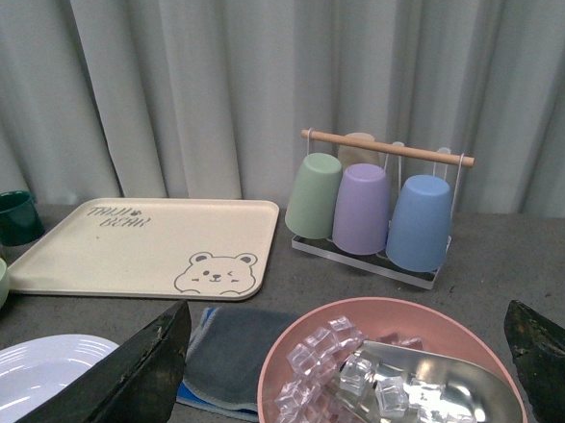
> Which way must you shift to be aligned with the plate near [37, 367]: left or right?
Left
> Please tell me the depth of the plate near [37, 367] as seen from the camera.
Around 40.5 cm
> Along the gripper frame's vertical axis, how far is the plate near [37, 367] from where the gripper points?
Down: 26.6 cm
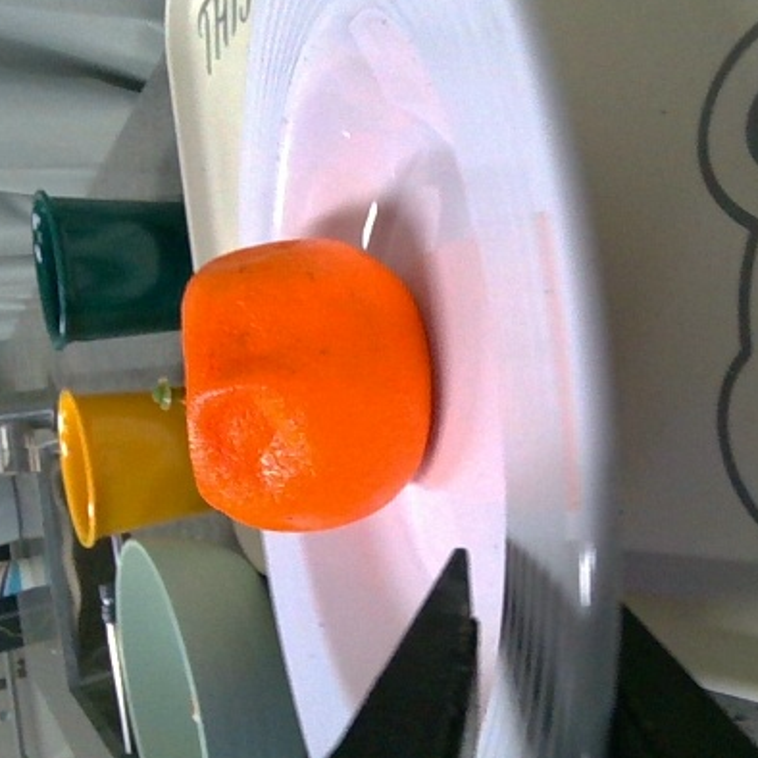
> Which way must you shift to be aligned with the orange: left or right?
Left
> Please tell me the depth of the orange as seen from the camera.
Around 16.2 cm
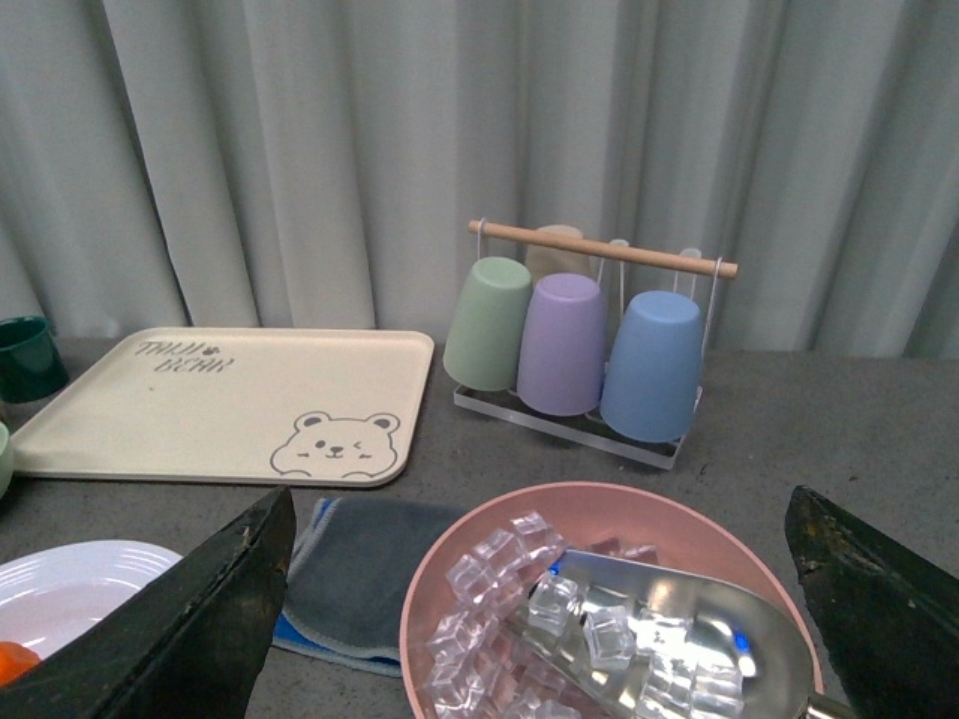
> Which way must you shift to be aligned with the plate near [57, 590]: left or right?
Left
> Please tell me the depth of the plate near [57, 590] as seen from the camera.
Around 40.4 cm
